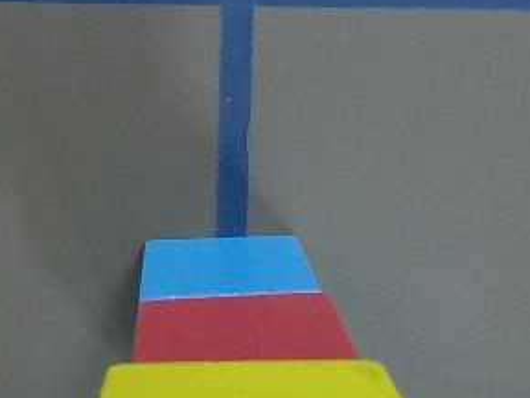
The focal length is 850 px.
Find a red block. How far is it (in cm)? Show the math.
Position in the image: (245, 327)
Opposite edges: (136, 329), (342, 325)
Apparent size = √((342 - 136)² + (329 - 325)²) = 206 px
Real size ≈ 4.9 cm
Depth = focal length · real size / apparent size = 850 · 4.9 / 206 = 20.2 cm
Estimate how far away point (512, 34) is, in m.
0.262
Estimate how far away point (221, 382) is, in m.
0.151
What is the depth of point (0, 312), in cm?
27.3
